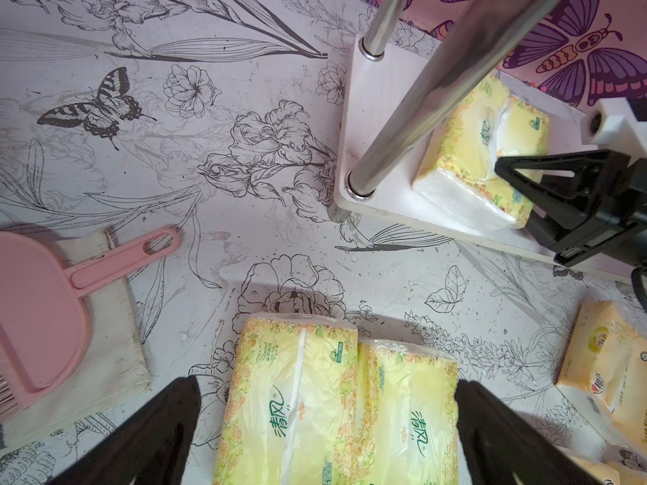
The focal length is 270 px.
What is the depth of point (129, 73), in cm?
27.9
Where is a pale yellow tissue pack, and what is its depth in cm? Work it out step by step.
Pixel: (611, 382)
Edge pixels: (600, 434), (634, 329)
Span in pixels = √((634 − 600)² + (434 − 329)²) = 110 px
Physical span ≈ 12.6 cm
Depth = focal length × physical span ÷ span in pixels = 270 × 12.6 ÷ 110 = 30.9 cm
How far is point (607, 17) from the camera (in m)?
0.41
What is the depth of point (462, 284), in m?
0.33
